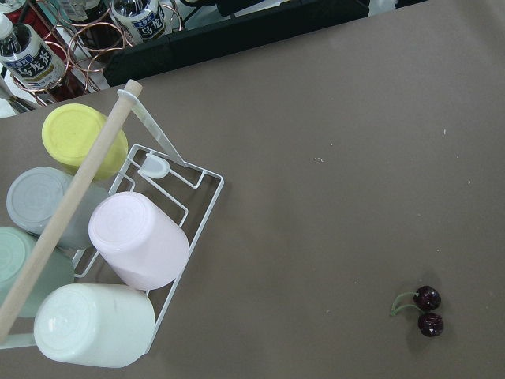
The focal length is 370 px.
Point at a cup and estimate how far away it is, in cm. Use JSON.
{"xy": [144, 246], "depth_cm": 30.0}
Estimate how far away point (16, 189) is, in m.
0.314
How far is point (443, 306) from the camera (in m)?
0.411
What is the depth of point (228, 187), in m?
0.470
